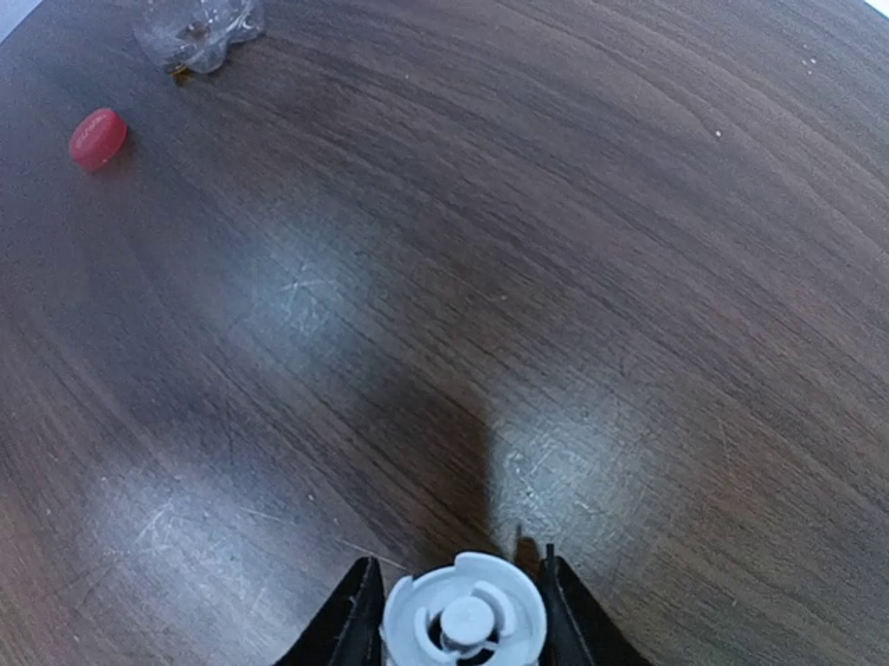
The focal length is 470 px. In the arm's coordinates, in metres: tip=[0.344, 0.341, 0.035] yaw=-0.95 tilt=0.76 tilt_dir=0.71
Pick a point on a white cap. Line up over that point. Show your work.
White cap: at (466, 619)
Where the gripper would land: (459, 582)
Offset right in the image: about 0.002 m
Offset up in the image: about -0.005 m
Image right, in the arm's axes = (cos(yaw), sin(yaw)) = (cos(-0.95), sin(-0.95)) = (0.582, -0.813)
Image up, in the arm's axes = (-sin(yaw), cos(yaw)) = (0.813, 0.582)
Move = offset right * image right + offset up * image up = 0.002 * (0.582, -0.813) + (-0.005) * (0.813, 0.582) = (-0.003, -0.005) m
New position = tip + move = (0.344, 0.341) + (-0.003, -0.005) = (0.341, 0.336) m
Distance to move = sqrt((-0.003)^2 + (-0.005)^2) = 0.006 m
Lined up before moving (within 0.02 m)? 0.006 < 0.02, so yes
